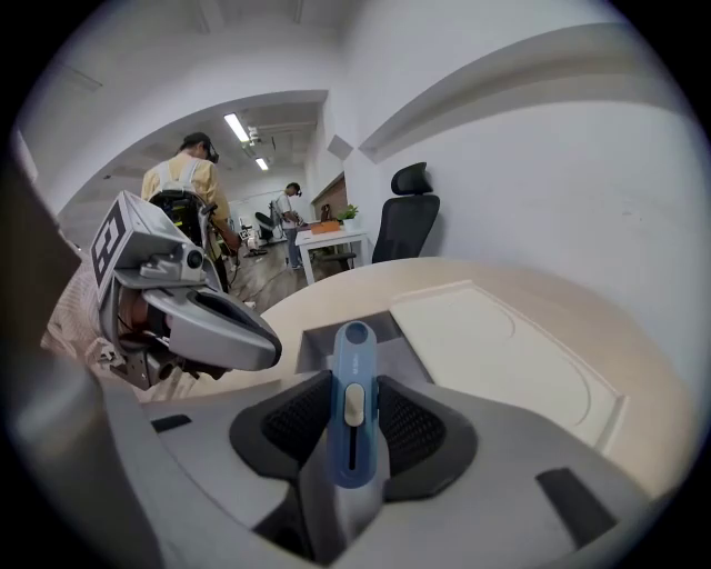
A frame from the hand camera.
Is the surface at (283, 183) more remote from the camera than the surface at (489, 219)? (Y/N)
Y
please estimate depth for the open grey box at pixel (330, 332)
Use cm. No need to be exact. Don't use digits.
twenty-two centimetres
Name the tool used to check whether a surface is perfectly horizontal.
A spirit level
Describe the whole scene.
A gripper holds a blue utility knife above a round, light-coloured table with a grey box and a flat, pale tray-like piece on it. Another gripper device is on the left. Behind the table are a black office chair, a white table with a plant, and two people standing in a white-walled room.
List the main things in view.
Utility knife, grippers, round table, grey box, pale tray-like piece, office chair, white table, plant, two people
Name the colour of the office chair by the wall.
The office chair is black.
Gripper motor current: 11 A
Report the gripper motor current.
The gripper motor current is 11 A.
